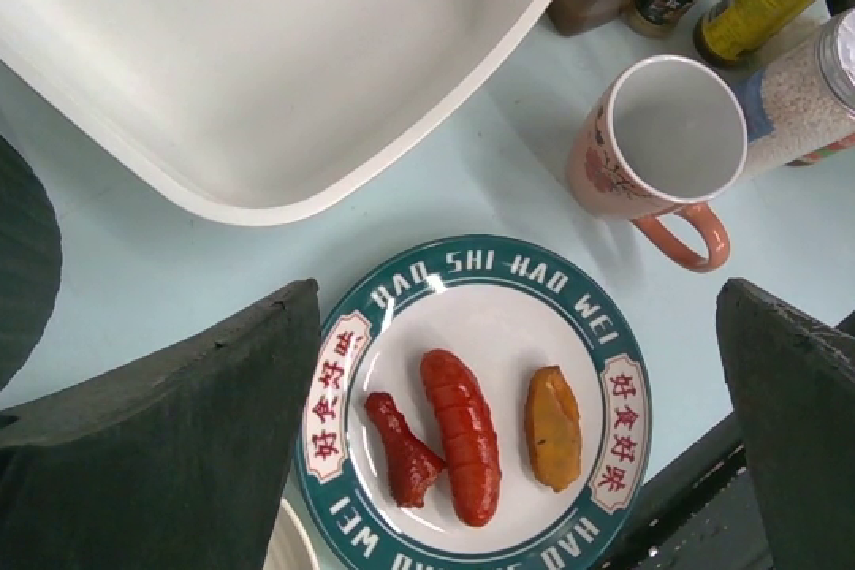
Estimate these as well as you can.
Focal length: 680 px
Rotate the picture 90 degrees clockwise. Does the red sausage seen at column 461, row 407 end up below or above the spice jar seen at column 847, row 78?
above
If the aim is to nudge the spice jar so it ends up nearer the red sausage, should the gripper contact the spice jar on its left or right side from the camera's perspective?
right
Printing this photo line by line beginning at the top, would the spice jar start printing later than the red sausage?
no
